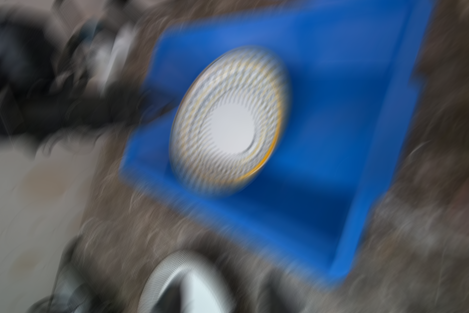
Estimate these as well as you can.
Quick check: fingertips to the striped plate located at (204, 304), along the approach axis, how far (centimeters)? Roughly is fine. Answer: 14 cm.
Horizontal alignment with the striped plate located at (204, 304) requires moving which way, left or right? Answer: Left.
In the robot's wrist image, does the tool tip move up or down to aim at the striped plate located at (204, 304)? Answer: Down.
